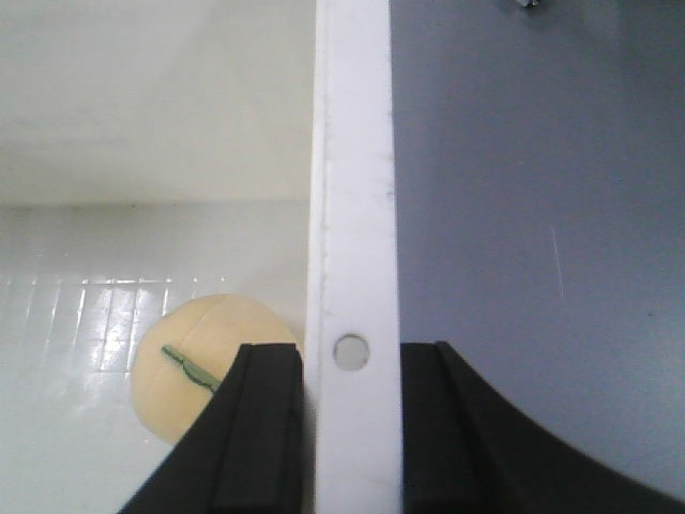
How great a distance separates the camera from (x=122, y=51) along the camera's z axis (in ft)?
0.779

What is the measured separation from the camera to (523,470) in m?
0.070

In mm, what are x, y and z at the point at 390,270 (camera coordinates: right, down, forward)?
(9, 6, 96)

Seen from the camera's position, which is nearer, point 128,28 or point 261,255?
point 128,28

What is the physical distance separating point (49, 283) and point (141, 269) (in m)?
0.061

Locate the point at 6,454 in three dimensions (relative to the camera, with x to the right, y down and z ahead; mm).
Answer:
(-194, 125, 309)

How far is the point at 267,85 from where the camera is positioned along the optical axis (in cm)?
24.5

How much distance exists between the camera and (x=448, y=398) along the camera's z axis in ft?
0.302

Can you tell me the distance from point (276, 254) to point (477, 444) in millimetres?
277

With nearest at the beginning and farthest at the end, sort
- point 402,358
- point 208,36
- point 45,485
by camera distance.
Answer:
point 402,358, point 208,36, point 45,485

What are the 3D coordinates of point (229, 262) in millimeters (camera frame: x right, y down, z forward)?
(-71, 15, 333)

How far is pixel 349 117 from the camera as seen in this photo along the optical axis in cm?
11.1

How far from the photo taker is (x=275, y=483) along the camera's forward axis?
0.072m

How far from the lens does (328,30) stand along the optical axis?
0.386 ft

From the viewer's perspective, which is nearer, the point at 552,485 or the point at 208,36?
the point at 552,485

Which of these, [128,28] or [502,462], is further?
[128,28]

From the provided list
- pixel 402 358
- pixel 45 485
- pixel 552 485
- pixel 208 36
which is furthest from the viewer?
pixel 45 485

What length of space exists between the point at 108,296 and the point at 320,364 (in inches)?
11.16

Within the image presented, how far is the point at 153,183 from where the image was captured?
1.094 ft

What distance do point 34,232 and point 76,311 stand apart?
2.91 inches

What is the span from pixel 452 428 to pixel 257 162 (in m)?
0.240

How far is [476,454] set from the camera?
77 mm

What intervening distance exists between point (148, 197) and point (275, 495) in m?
0.308
